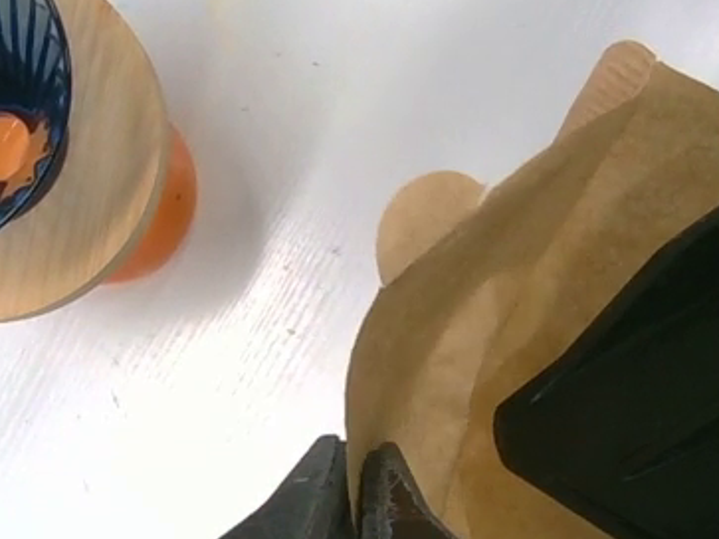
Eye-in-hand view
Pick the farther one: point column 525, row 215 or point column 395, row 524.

Point column 525, row 215.

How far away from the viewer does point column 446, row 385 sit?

15.7 centimetres.

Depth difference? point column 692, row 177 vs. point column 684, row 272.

2.8 centimetres.

